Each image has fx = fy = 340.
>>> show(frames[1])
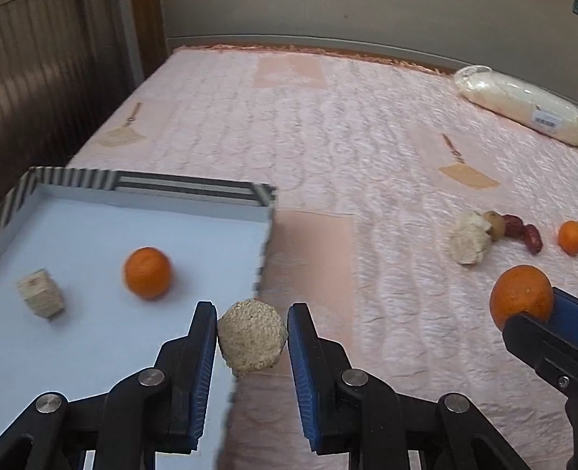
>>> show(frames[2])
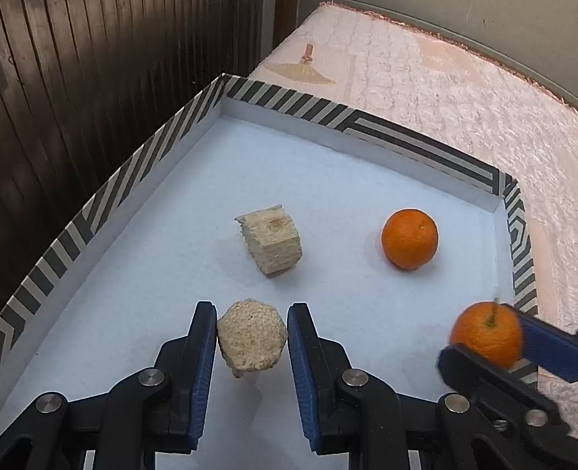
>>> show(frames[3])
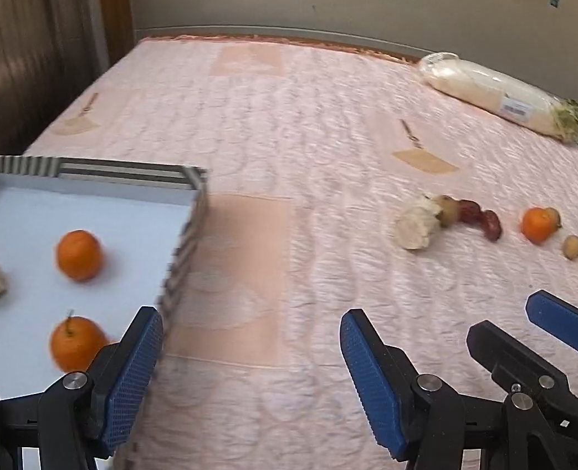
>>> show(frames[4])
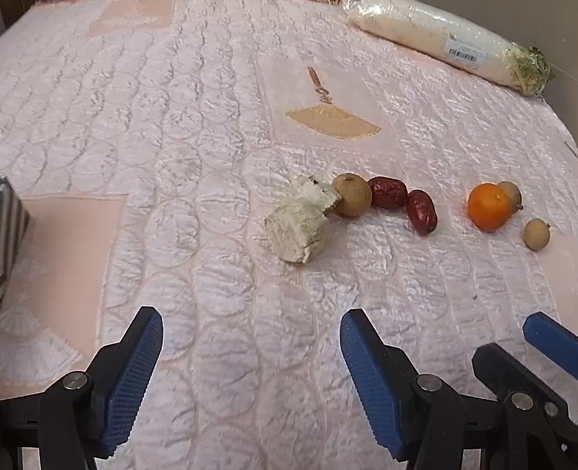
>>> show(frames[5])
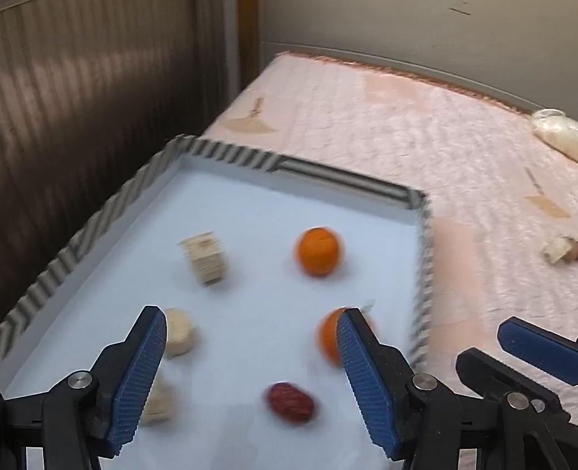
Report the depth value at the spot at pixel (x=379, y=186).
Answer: 26.7 cm
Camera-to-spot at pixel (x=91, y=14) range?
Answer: 28.7 cm
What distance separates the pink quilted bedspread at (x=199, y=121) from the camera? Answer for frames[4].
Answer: 22.8 cm
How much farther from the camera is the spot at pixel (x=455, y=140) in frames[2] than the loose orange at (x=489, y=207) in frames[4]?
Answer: 7.4 cm
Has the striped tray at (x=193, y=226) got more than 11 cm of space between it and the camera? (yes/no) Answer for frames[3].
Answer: yes
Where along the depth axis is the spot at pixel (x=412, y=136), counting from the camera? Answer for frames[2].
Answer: 21.0 cm
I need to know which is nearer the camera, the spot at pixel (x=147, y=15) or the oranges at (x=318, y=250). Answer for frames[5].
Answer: the oranges at (x=318, y=250)
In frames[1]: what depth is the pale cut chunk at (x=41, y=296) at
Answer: 16.8 cm
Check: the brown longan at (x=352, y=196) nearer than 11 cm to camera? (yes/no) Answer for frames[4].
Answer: no
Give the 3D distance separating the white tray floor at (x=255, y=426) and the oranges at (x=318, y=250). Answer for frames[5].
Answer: 11.5 cm
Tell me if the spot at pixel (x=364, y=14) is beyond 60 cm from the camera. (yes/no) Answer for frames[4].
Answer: no
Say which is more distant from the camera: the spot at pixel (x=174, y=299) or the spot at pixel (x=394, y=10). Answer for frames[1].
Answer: the spot at pixel (x=394, y=10)
